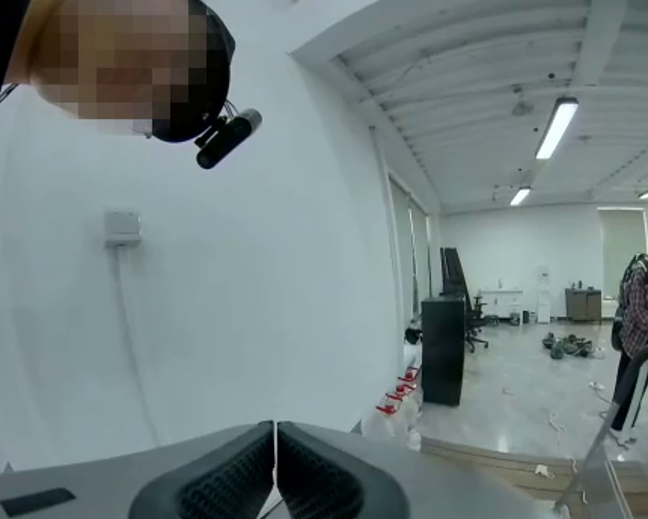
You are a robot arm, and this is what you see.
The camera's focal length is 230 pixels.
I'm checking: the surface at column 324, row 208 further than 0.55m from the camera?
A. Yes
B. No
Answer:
A
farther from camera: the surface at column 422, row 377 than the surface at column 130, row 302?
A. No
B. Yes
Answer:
B
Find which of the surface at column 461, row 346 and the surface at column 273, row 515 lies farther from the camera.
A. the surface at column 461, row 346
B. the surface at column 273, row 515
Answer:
A
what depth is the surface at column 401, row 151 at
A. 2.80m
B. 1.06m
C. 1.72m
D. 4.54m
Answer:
A
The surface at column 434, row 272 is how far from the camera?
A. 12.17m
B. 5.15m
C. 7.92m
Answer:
B
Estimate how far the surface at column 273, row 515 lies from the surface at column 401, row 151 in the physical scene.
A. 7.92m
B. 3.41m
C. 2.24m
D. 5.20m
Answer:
B
